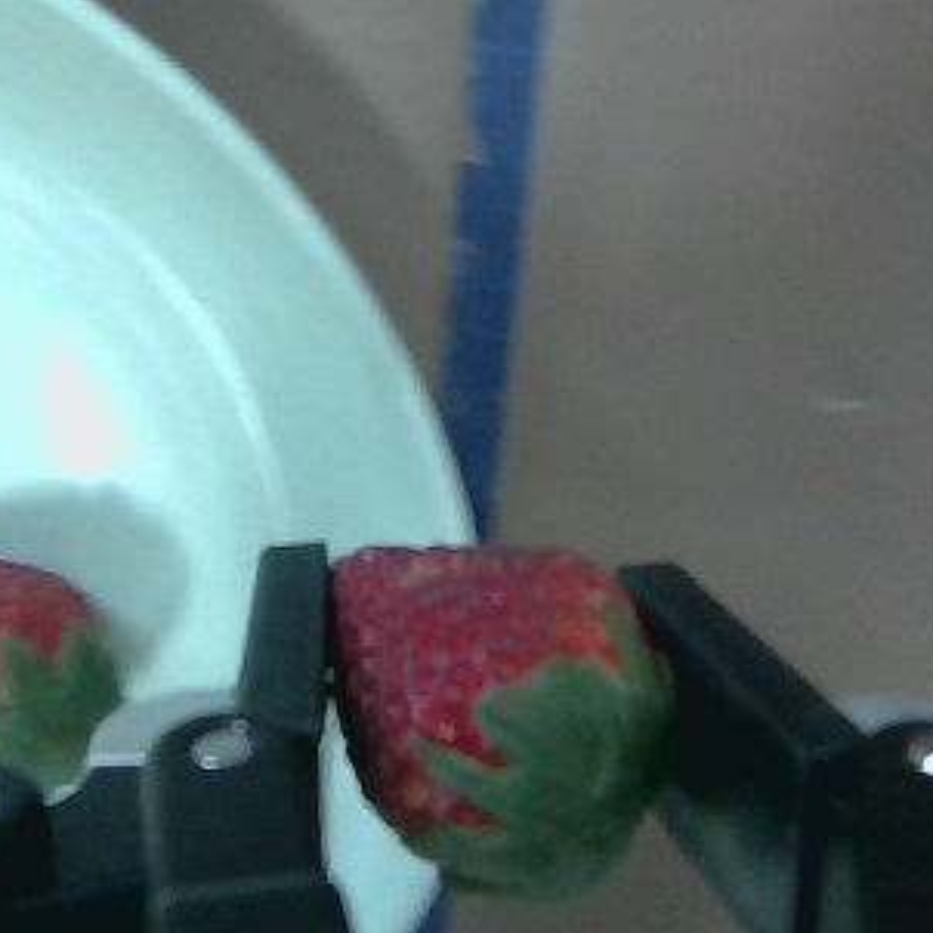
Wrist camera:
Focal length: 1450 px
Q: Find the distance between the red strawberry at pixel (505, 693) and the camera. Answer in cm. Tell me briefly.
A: The red strawberry at pixel (505, 693) lies at roughly 12.4 centimeters from the camera.
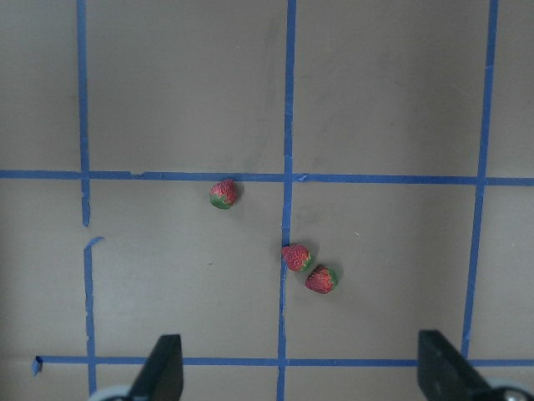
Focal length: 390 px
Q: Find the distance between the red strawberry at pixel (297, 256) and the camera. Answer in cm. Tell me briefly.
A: The red strawberry at pixel (297, 256) lies at roughly 45.5 centimeters from the camera.
